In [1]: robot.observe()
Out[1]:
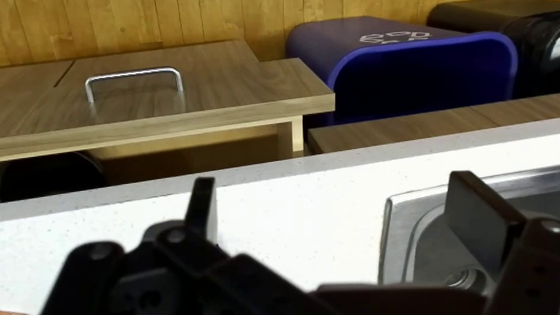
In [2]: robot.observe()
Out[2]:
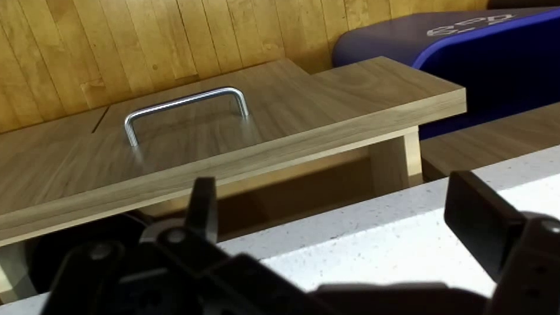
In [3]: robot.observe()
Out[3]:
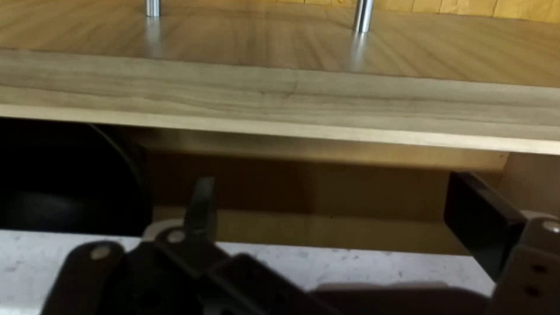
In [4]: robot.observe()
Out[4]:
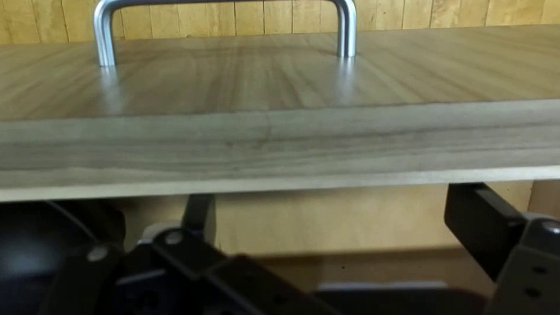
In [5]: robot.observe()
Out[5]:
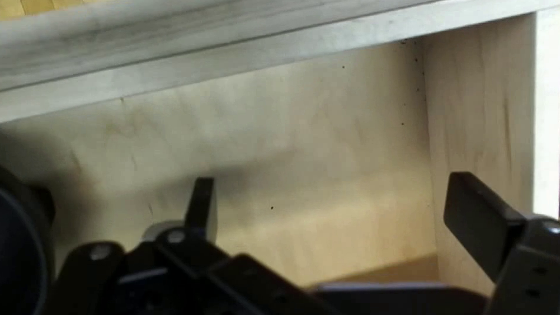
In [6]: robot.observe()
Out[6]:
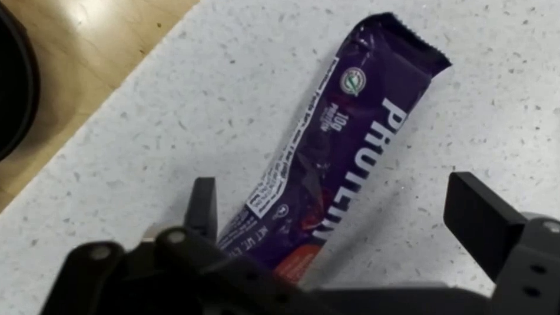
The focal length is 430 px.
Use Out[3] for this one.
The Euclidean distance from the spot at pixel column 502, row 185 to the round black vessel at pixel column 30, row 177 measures 287 millimeters.
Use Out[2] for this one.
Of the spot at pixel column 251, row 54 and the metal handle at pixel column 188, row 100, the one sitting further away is the spot at pixel column 251, row 54.
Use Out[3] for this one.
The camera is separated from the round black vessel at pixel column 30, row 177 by 215 millimeters.
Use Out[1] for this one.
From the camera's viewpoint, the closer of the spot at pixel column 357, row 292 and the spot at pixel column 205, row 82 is the spot at pixel column 357, row 292.
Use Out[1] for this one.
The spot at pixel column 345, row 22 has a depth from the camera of 1156 millimeters.
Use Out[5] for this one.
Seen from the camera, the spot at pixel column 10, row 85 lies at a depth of 129 millimeters.
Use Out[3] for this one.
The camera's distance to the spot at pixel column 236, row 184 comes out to 286 millimeters.
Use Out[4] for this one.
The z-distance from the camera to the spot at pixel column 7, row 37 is 841 millimeters.
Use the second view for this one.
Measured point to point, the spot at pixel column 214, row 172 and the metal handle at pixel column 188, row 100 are 84 millimeters apart.
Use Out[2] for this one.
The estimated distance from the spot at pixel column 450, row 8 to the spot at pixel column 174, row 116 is 975 millimeters.
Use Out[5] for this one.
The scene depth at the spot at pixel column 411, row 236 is 305 millimeters.
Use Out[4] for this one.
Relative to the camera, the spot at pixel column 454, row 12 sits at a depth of 905 millimeters.
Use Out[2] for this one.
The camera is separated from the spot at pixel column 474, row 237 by 147 millimeters.
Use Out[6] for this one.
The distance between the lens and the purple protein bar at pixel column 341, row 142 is 155 millimeters.
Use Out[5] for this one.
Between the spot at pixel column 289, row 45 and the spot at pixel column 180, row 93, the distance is 109 millimeters.
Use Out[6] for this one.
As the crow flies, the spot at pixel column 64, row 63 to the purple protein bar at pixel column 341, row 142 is 230 millimeters.
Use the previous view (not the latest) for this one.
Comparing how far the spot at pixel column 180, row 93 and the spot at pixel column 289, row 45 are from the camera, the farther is the spot at pixel column 180, row 93.
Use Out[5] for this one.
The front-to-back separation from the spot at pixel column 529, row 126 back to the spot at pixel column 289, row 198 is 90 millimeters.
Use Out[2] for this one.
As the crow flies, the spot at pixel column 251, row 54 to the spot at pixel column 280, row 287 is 1040 millimeters.
